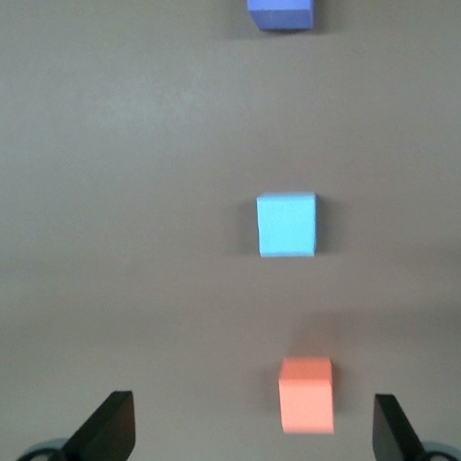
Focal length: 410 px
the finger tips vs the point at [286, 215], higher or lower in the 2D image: lower
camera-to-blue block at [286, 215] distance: 43.5 cm
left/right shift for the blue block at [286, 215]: right by 1.5 cm
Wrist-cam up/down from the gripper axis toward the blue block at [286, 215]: up
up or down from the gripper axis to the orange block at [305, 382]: down
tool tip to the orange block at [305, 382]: 33.1 cm
